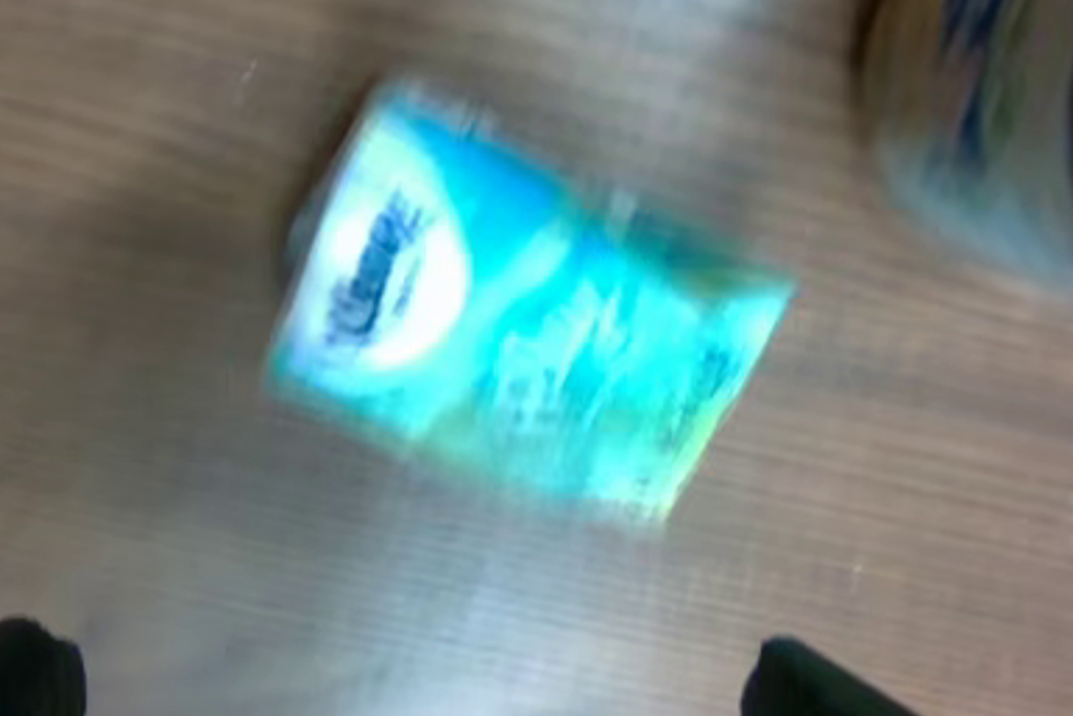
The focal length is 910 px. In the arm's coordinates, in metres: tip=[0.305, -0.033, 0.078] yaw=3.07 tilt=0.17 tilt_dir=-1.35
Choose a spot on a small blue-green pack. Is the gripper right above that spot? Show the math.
Small blue-green pack: pixel (525, 330)
Spot straight below the gripper: (420, 449)
Error right in the image ≈ 0.016 m
Error up in the image ≈ 0.022 m
Image right, in the arm's axes = (cos(yaw), sin(yaw)) = (cos(3.07), sin(3.07)) = (-0.997, 0.072)
Image up, in the arm's axes = (-sin(yaw), cos(yaw)) = (-0.072, -0.997)
Move = error right × image right + error up × image up = 0.016 × (-0.997, 0.072) + 0.022 × (-0.072, -0.997) = (-0.018, -0.021) m
Goal = tip + move = (0.305, -0.033) + (-0.018, -0.021) = (0.287, -0.054) m
Length of the move = √((-0.018)² + (-0.021)²) = 0.028 m
Lined up (within 0.02 m)? 0.028 ≥ 0.02, so no
